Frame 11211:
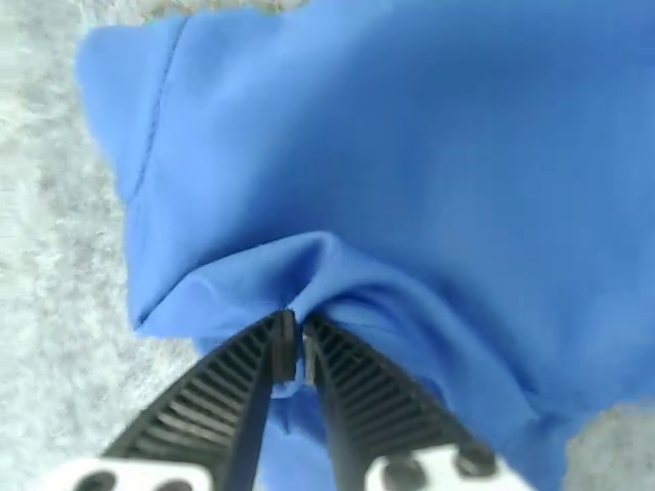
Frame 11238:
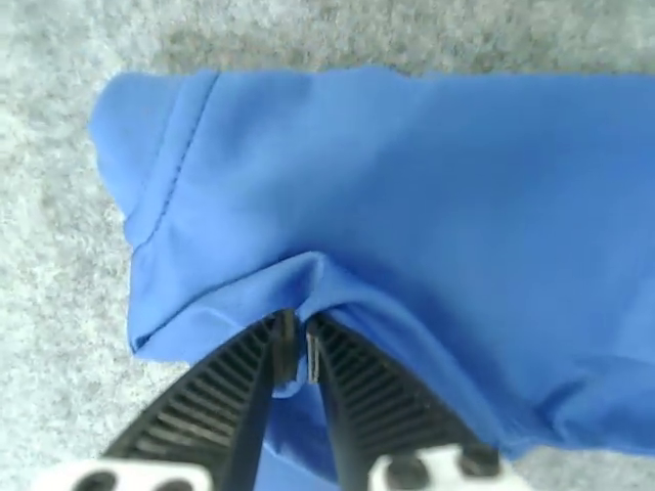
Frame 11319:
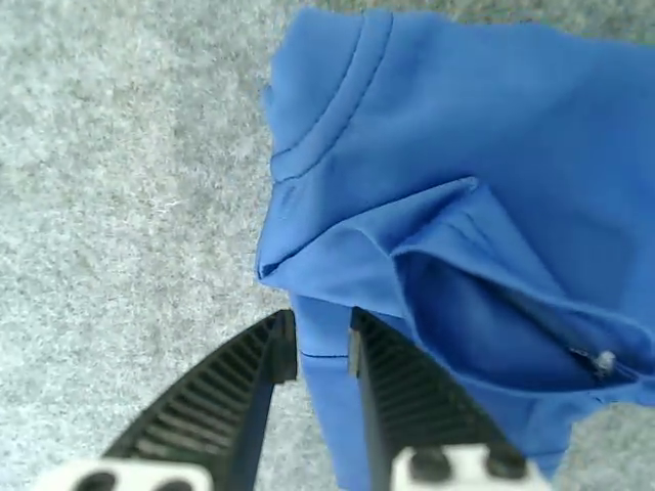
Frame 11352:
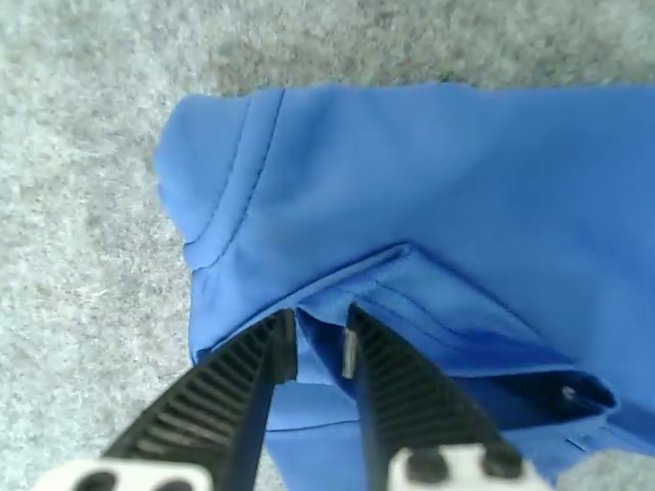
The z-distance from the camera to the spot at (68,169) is 5.5 in.
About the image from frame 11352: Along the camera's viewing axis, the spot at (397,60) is 5.2 in out.
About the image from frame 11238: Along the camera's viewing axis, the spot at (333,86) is 5.1 in out.
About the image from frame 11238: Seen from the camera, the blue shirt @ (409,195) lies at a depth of 5.6 in.
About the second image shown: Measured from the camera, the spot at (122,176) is 5.2 in away.
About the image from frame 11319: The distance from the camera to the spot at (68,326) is 7.3 in.
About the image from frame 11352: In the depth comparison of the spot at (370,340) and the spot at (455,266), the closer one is the spot at (370,340).
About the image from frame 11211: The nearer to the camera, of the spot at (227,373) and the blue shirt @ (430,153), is the spot at (227,373).
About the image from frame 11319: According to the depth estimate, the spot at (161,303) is 7.2 in from the camera.
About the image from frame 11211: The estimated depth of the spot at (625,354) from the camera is 6.2 in.
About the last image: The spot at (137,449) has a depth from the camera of 3.1 in.
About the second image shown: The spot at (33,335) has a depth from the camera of 6.8 in.
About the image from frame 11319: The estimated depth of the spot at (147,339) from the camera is 7.5 in.
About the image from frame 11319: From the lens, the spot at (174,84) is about 5.8 in away.
